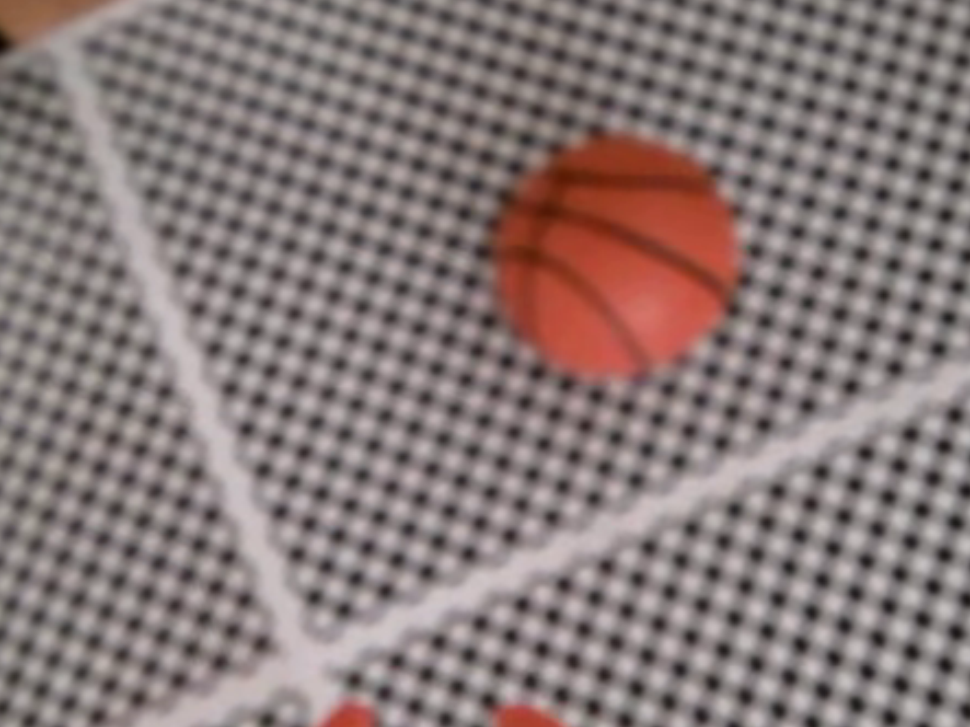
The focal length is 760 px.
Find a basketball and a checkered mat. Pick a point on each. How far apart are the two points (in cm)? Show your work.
Basketball: pixel (618, 255), depth ≈ 16.8 cm
Checkered mat: pixel (101, 441), depth ≈ 22.0 cm
Gap across the image ≈ 14.6 cm
Depth gap = 22.0 - 16.8 = 5.2 cm
Distance = sqrt(gap across the image^2 + depth gap^2) = sqrt(14.6^2 + 5.2^2) = 15.5 cm
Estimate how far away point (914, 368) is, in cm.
21.2
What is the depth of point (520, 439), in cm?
21.7
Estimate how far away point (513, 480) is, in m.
0.216
